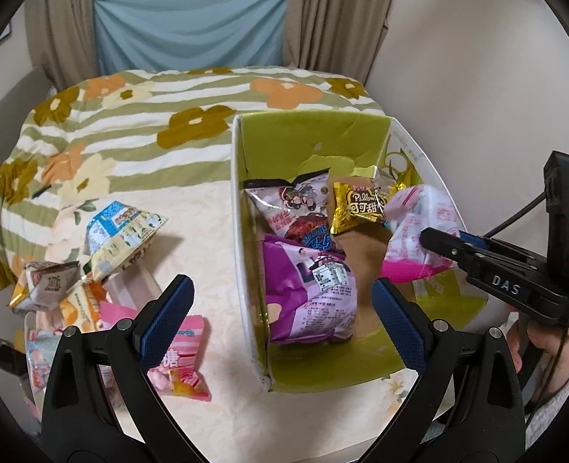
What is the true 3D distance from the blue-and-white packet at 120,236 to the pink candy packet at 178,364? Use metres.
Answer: Approximately 0.157 metres.
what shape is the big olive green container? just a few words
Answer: rectangular with rounded corners
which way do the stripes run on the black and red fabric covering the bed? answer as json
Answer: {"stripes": "roughly side to side", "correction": "the fabric isn't black and red, it's cream and green with orange and brown flowers"}
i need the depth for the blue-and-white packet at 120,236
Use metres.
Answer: Approximately 0.208 metres.
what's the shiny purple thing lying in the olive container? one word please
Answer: packet
